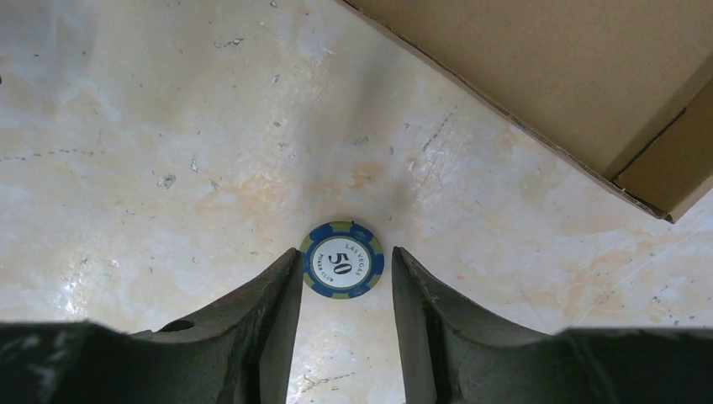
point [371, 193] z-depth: 15.8 centimeters
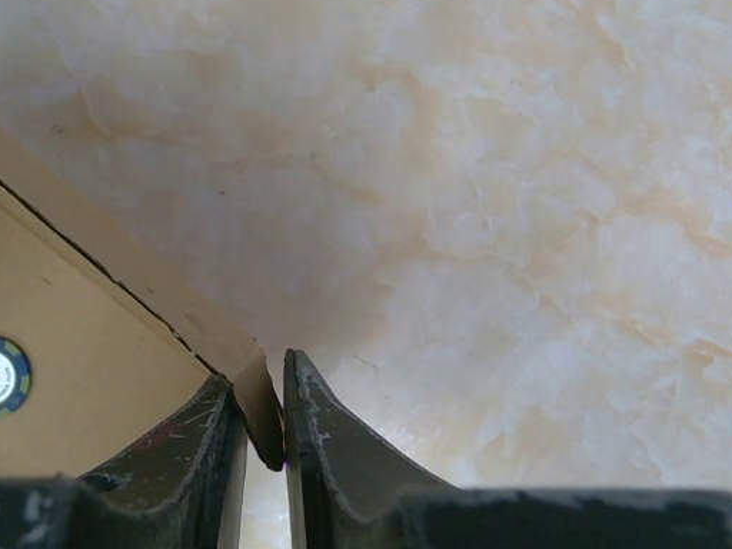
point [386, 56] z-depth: 30.0 centimeters
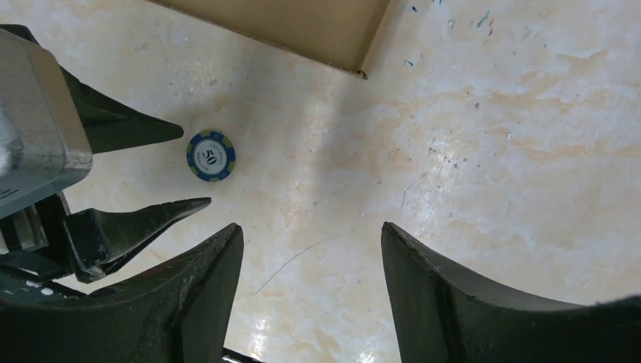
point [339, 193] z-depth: 24.7 centimeters
